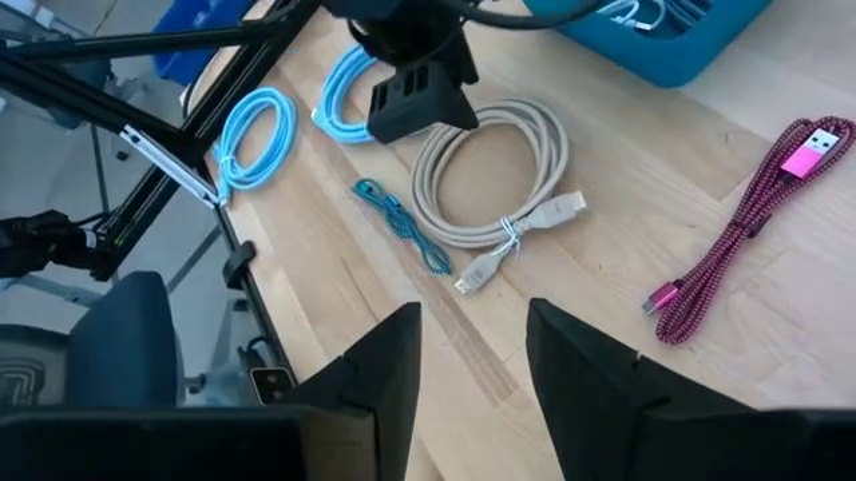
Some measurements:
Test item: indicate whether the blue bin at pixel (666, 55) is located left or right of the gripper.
Right.
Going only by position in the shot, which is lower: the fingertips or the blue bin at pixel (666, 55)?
The fingertips.
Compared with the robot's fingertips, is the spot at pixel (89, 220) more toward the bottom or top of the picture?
Top.
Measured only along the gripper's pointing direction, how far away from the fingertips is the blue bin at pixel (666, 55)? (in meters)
0.210 meters.
